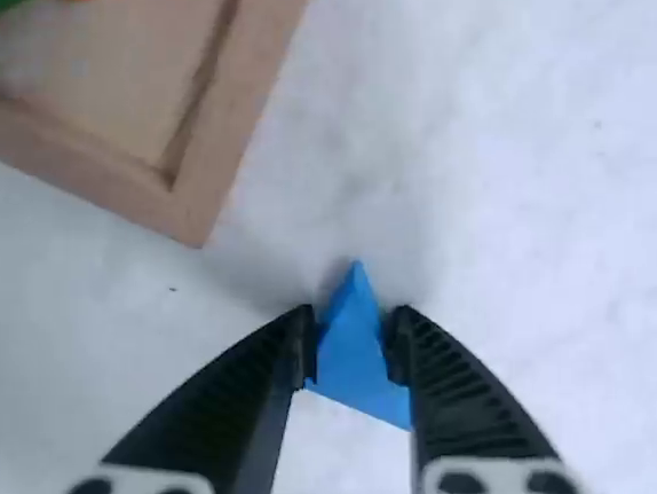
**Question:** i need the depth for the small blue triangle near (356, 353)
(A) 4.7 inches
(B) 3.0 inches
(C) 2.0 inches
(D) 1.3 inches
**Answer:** (A)

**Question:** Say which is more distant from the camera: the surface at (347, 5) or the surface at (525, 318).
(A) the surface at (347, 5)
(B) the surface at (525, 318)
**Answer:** (B)

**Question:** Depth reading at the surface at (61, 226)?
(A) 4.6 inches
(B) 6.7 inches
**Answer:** (A)

